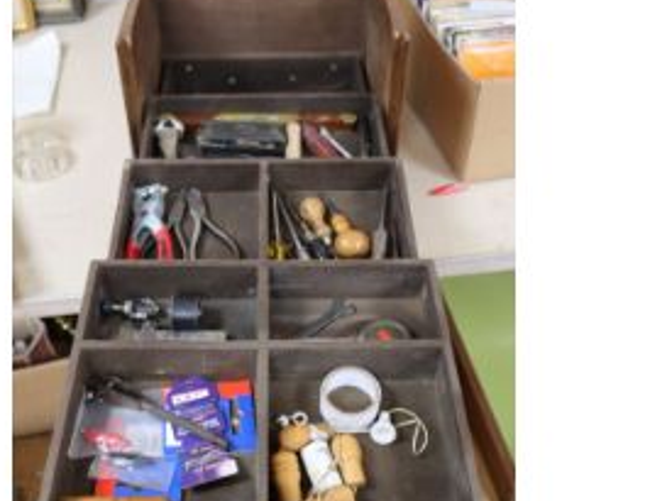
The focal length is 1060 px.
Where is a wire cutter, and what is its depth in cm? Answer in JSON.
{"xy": [150, 223], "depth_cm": 131.9}
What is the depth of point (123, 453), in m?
1.13
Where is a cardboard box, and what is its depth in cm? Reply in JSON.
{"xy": [458, 103], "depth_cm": 151.8}
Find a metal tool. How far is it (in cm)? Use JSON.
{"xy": [150, 406], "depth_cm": 115.7}
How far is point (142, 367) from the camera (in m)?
1.18
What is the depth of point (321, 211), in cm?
137.4
